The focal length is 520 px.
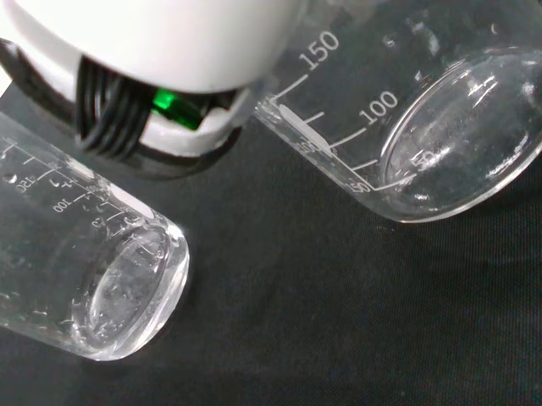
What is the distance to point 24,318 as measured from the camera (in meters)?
0.174

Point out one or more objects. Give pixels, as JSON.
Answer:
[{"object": "beaker", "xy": [415, 118]}]

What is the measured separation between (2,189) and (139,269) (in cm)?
5.7

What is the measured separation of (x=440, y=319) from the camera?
133mm

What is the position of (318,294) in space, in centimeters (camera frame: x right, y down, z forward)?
(1.4, 2.8, 16.1)

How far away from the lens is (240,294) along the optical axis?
18.2 cm

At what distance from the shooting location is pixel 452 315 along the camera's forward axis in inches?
5.21

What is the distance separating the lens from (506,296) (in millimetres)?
127

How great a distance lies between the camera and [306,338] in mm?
155

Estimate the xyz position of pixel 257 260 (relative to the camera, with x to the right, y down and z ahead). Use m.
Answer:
(-0.006, 0.021, 0.186)

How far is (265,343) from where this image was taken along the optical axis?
0.536 feet

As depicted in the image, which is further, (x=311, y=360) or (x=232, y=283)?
(x=232, y=283)

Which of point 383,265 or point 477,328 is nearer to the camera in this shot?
point 477,328

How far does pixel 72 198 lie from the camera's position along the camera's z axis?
0.572ft

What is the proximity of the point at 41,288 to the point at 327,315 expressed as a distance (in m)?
0.094

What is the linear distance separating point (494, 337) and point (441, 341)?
0.042 feet

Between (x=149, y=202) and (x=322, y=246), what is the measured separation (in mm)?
115
